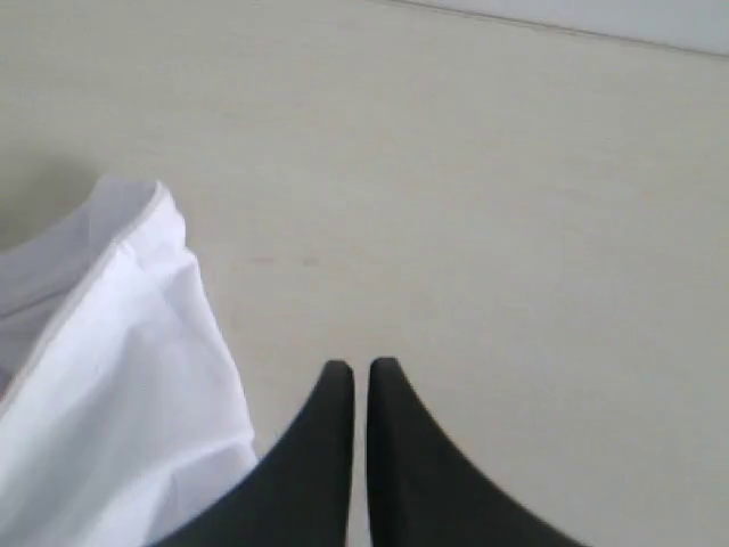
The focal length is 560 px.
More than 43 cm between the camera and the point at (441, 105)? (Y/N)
N
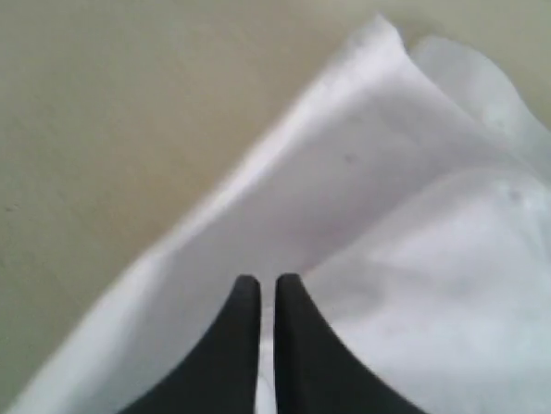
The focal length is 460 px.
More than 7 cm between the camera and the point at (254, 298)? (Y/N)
Y
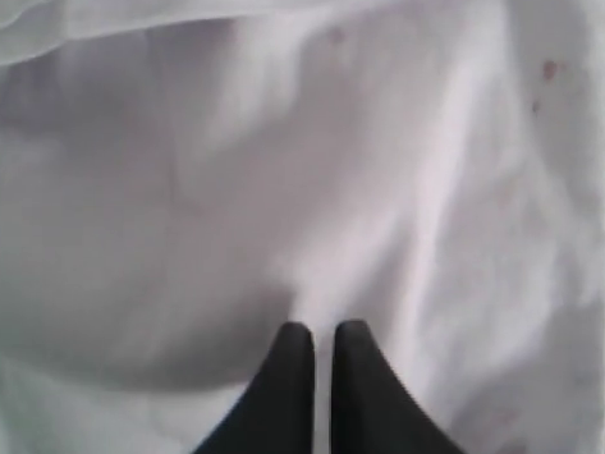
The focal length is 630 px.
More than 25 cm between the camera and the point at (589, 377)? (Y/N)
N
